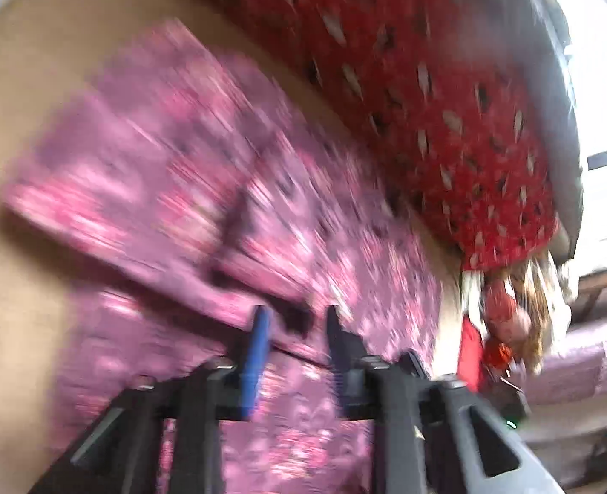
**How much is the distance from the spot at pixel (248,289) to the spot at pixel (447,132)?
(a) 20.9 centimetres
(b) 35.9 centimetres
(c) 105.3 centimetres
(d) 61.5 centimetres**
b

**If I'm looking through this camera, how far away is the spot at pixel (168,345)?
(a) 35.1 centimetres
(b) 13.6 centimetres
(c) 56.2 centimetres
(d) 21.8 centimetres**
b

**How far is the spot at pixel (418,50) from where the picture was taken?
(a) 33.9 centimetres
(b) 23.1 centimetres
(c) 49.7 centimetres
(d) 72.9 centimetres**
b

**What's the camera depth reading for the spot at pixel (407,188)?
(a) 186.8 centimetres
(b) 22.1 centimetres
(c) 91.6 centimetres
(d) 45.0 centimetres**
d

**Find the depth of the spot at pixel (440,49).
(a) 21.8 centimetres
(b) 40.9 centimetres
(c) 11.7 centimetres**
a

